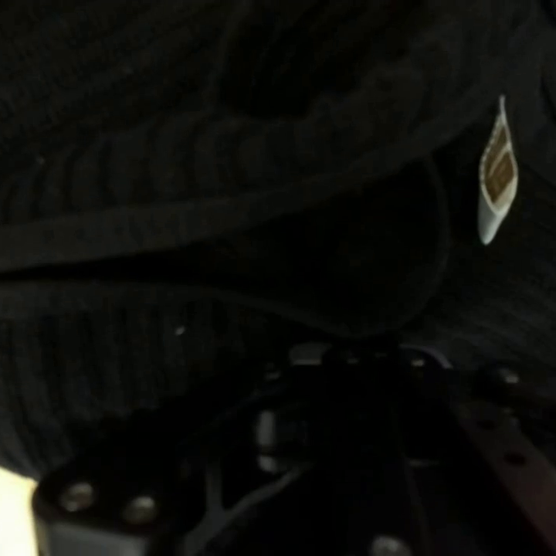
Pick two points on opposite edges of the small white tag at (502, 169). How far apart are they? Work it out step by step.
Physical size ≈ 1.1 cm
Edge pixels: (479, 169), (518, 170)
Size in pixels = √((518 − 479)² + (170 − 169)²) = 39 px
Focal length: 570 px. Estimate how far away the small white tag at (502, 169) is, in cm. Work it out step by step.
Depth = focal length × physical size ÷ size in pixels = 570 × 1.1 ÷ 39 = 16.1 cm
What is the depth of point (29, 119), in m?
0.13
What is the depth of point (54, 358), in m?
0.13
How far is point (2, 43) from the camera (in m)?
0.13
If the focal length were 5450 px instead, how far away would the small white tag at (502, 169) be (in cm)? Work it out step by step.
Depth = focal length × physical size ÷ size in pixels = 5450 × 1.1 ÷ 39 = 153.7 cm
